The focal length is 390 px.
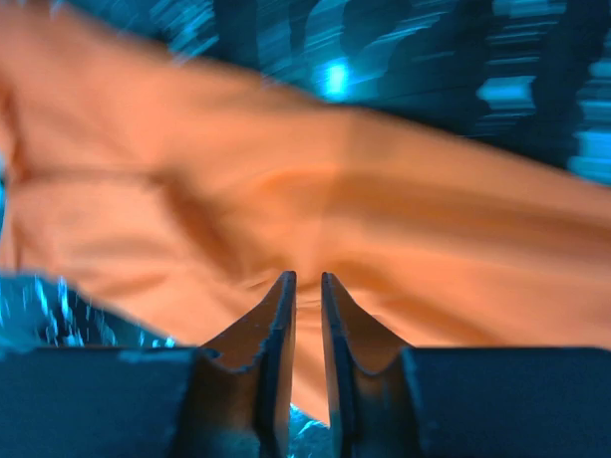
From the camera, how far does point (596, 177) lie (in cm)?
14.4

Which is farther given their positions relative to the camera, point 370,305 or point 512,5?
point 370,305

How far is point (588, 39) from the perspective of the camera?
130 mm

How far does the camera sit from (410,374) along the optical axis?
0.03 meters

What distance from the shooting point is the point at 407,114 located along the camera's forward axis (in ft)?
0.54

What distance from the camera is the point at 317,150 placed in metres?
0.18

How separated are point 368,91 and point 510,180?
0.07 m

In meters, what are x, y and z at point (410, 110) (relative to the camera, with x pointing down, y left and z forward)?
(-0.050, -0.044, 0.163)

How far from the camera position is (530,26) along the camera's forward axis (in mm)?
135

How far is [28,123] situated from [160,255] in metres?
0.12

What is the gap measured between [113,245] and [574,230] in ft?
0.90

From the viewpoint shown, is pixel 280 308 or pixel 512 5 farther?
pixel 512 5

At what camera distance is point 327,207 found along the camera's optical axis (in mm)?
192

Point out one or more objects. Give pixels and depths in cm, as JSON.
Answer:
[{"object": "orange t-shirt", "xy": [418, 238], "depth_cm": 18.1}]

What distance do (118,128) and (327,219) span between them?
13.5cm

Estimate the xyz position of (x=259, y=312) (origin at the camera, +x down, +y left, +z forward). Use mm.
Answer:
(22, 12, 104)

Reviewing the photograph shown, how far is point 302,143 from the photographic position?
0.18 m

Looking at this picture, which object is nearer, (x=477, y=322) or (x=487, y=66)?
(x=487, y=66)
